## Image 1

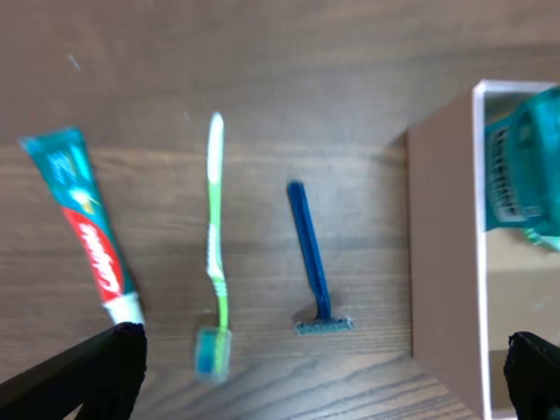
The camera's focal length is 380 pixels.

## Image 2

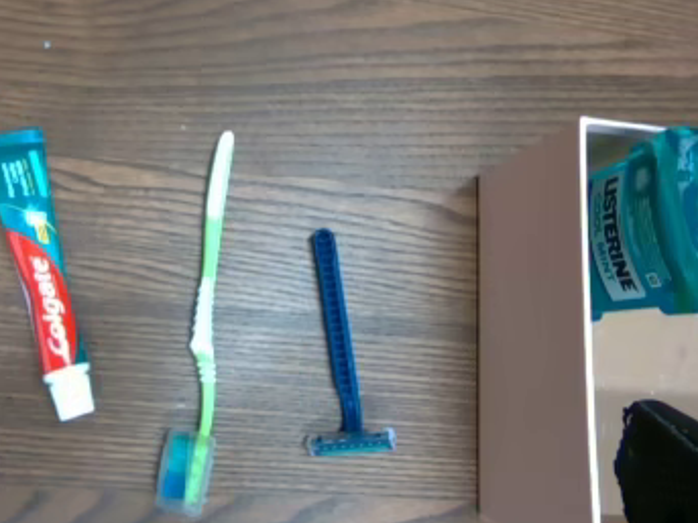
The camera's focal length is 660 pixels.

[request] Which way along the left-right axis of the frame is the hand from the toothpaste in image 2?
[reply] right
